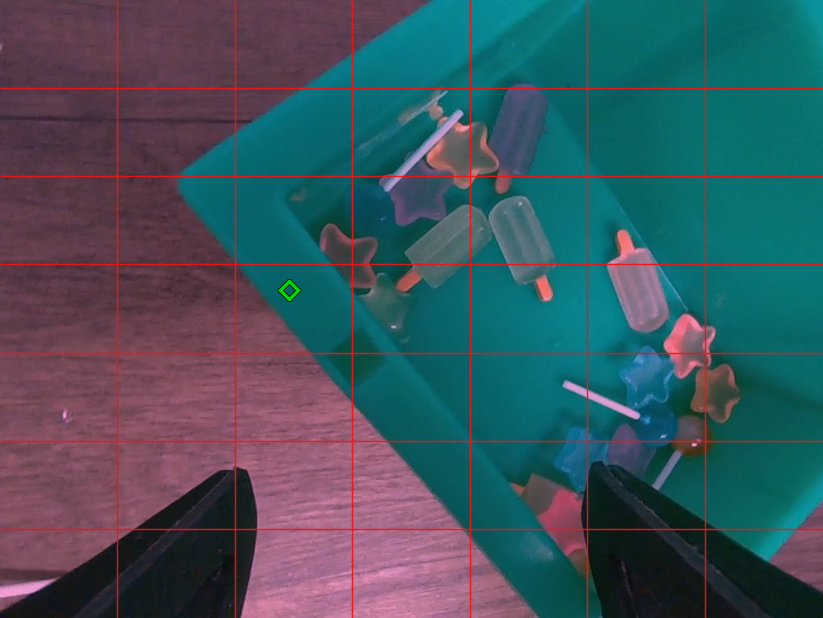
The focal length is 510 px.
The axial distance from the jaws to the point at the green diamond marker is 0.5in.
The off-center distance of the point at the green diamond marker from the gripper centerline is 0.9in left.
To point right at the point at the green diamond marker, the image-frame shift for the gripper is up.
